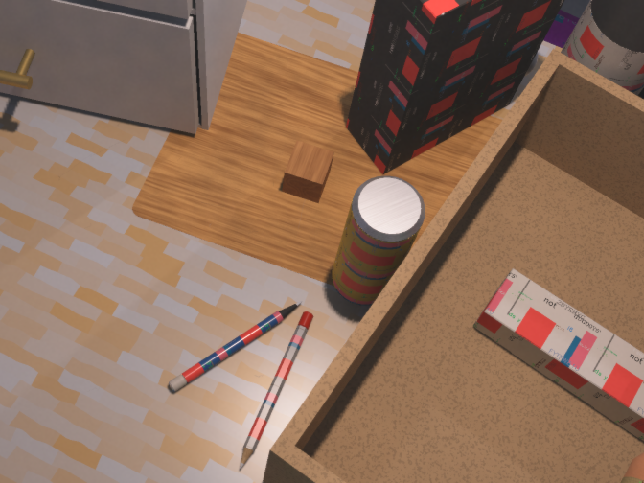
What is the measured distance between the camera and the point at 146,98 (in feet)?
2.318

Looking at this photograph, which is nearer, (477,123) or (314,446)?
(314,446)

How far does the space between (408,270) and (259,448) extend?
18.6 centimetres

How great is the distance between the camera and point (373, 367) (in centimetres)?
67.2

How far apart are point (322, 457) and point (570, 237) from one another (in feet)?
0.981

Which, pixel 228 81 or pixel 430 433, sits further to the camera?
pixel 228 81

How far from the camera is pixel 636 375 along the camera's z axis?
65.3cm

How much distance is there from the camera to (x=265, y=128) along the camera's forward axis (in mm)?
763

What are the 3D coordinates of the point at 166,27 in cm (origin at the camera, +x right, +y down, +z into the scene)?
(-11.7, -16.1, 61.6)

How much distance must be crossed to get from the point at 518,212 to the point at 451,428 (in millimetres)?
211

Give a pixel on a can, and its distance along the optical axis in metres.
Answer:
[377, 237], 0.579 metres

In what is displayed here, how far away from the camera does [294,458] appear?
1.701 ft

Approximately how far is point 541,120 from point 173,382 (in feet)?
1.285

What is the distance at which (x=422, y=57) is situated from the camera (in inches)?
23.68

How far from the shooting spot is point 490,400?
0.670 m

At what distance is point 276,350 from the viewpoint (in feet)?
2.207

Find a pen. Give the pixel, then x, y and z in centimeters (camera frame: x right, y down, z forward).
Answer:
(230, 348), at (-7.4, 8.6, 66.0)

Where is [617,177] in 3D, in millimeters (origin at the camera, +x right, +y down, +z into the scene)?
(261, -56, 738)

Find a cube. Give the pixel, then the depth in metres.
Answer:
(307, 172), 0.708 metres

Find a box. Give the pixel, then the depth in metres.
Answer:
(586, 359), 0.654 metres
